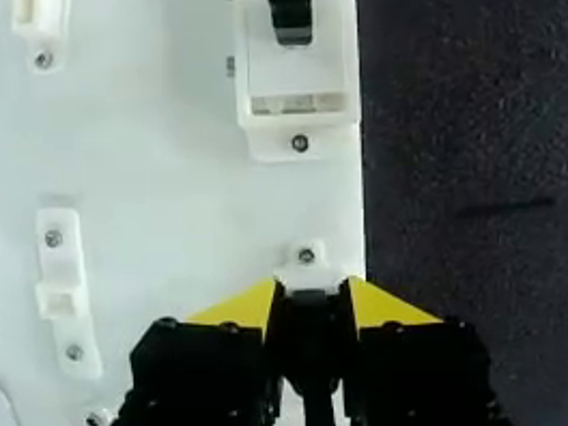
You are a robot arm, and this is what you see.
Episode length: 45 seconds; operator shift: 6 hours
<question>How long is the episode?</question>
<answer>45 seconds</answer>
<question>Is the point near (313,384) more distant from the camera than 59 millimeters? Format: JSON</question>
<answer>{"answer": true}</answer>
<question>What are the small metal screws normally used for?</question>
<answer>Fastening parts in place</answer>
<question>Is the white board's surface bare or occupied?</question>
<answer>Occupied</answer>
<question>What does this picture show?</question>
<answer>A black gripper with yellow fingertips is over a white board with white plastic fittings screwed onto it, beside a dark surface.</answer>
